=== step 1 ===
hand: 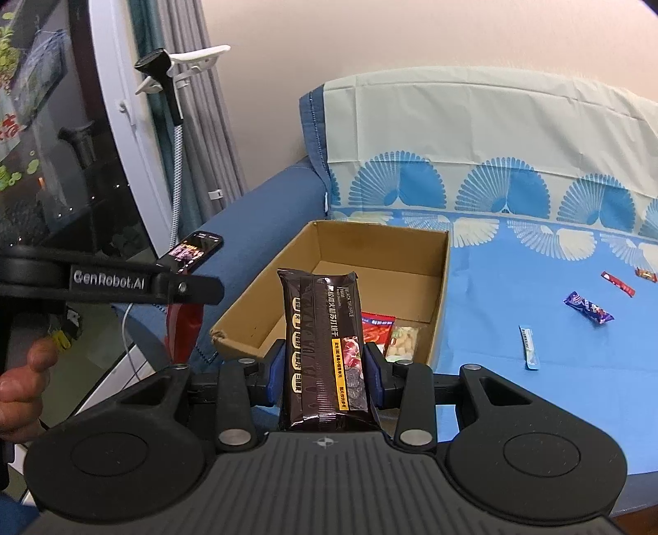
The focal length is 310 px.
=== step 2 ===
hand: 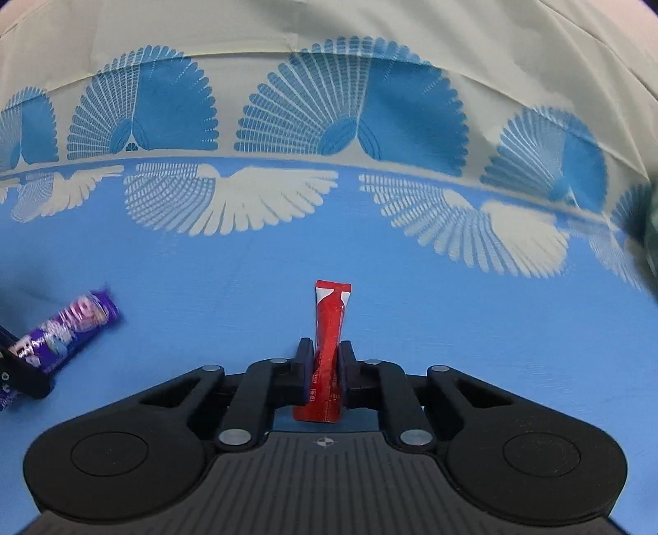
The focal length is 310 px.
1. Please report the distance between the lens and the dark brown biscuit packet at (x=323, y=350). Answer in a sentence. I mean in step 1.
Relative to the camera, the dark brown biscuit packet at (x=323, y=350) sits at a depth of 0.119 m.
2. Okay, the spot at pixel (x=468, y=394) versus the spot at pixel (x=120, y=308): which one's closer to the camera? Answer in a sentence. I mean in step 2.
Between the spot at pixel (x=468, y=394) and the spot at pixel (x=120, y=308), the one more in the foreground is the spot at pixel (x=468, y=394).
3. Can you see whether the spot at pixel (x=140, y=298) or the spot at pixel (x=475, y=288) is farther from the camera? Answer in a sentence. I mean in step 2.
Between the spot at pixel (x=140, y=298) and the spot at pixel (x=475, y=288), the greater distance from the camera belongs to the spot at pixel (x=475, y=288).
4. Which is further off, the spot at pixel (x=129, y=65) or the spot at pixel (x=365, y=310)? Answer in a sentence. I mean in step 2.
Between the spot at pixel (x=365, y=310) and the spot at pixel (x=129, y=65), the one that lies farther from the camera is the spot at pixel (x=129, y=65).
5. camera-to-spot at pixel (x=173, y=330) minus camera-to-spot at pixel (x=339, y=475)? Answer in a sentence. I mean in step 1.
Along the optical axis, the spot at pixel (x=173, y=330) is offset behind the spot at pixel (x=339, y=475) by 0.154 m.
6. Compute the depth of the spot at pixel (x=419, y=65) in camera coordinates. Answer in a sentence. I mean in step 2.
Looking through the camera, the spot at pixel (x=419, y=65) is about 0.273 m away.
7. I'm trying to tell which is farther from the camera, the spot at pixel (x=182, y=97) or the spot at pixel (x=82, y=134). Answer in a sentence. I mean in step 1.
Of the pair the spot at pixel (x=182, y=97) and the spot at pixel (x=82, y=134), the one farther out is the spot at pixel (x=82, y=134).
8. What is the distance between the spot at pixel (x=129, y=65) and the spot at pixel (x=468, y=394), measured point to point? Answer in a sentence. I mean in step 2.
The real-world distance between the spot at pixel (x=129, y=65) and the spot at pixel (x=468, y=394) is approximately 0.482 m.
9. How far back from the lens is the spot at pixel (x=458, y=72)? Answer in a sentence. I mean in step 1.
Seen from the camera, the spot at pixel (x=458, y=72) lies at a depth of 0.612 m.
